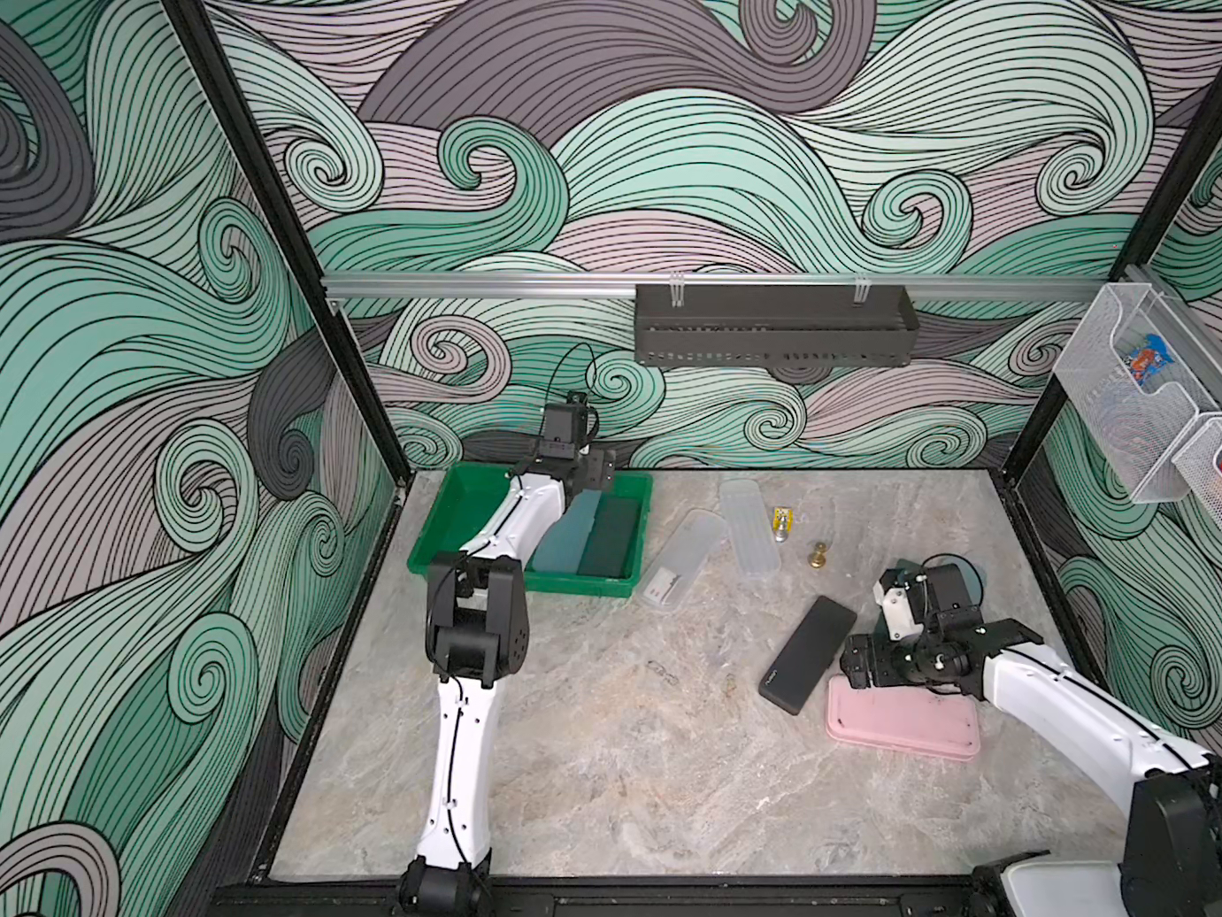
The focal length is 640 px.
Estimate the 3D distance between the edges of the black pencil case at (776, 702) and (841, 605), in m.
0.192
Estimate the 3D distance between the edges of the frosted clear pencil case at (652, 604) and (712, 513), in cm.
21.0
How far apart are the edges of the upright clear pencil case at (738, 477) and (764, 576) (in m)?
0.207
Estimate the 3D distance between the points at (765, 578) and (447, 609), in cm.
57.4
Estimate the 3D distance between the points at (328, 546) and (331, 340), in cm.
33.0
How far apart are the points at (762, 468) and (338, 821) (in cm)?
89.7
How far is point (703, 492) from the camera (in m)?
1.213
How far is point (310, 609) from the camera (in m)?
0.978
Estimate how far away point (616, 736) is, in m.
0.906
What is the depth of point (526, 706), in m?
0.933
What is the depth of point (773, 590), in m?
1.067
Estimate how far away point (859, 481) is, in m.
1.237
